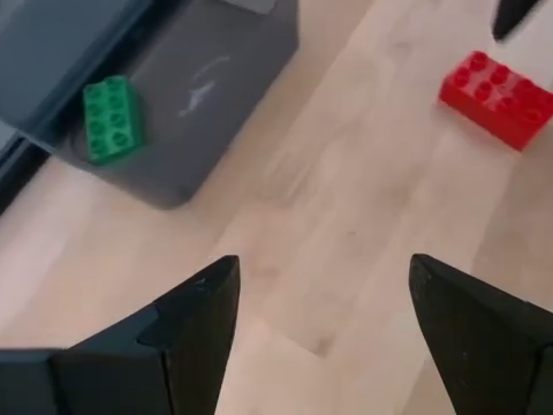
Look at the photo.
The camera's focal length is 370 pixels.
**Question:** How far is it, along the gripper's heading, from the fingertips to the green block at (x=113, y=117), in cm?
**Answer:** 16.4

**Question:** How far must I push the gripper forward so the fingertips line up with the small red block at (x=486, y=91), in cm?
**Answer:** 14.2

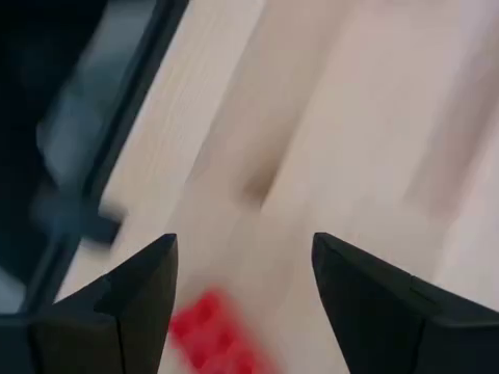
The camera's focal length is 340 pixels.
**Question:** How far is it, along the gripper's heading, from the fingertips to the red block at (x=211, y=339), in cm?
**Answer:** 3.8

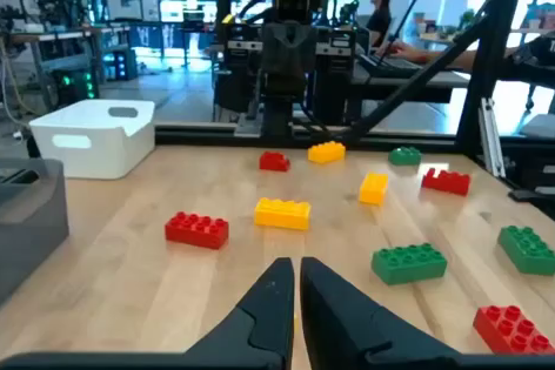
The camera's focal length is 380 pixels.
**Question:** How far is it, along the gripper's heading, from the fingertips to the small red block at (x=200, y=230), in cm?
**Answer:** 27.9

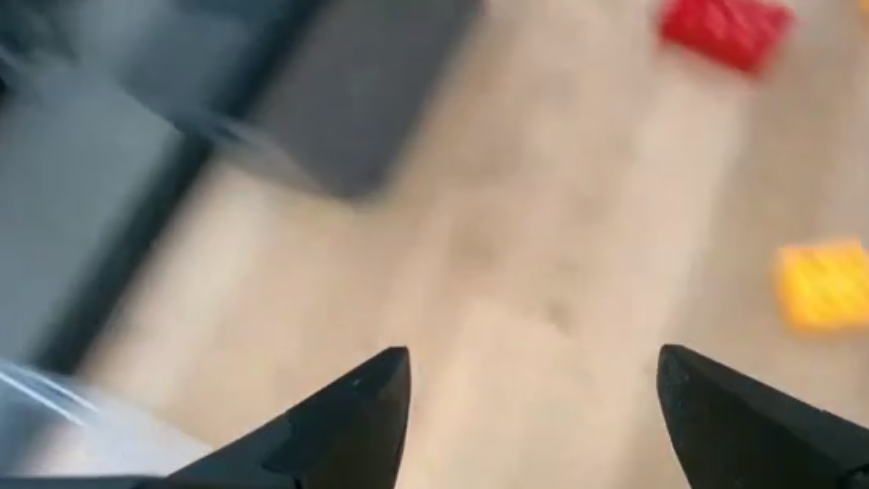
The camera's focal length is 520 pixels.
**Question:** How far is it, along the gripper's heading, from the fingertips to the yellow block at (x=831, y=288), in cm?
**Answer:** 10.8

